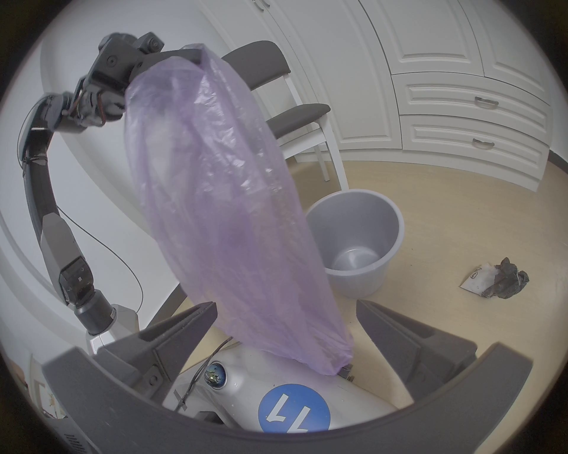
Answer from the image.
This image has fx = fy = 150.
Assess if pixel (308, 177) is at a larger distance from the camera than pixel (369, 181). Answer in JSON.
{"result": true}
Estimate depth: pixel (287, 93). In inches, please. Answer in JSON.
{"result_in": 29}
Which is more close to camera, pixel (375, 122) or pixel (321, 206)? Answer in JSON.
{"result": "pixel (321, 206)"}
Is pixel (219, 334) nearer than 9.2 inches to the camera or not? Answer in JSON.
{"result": false}
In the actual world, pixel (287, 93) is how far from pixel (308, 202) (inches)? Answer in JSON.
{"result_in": 27}
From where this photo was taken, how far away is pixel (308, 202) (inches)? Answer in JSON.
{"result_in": 32}
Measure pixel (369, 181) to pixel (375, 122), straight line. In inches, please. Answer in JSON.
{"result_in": 12}
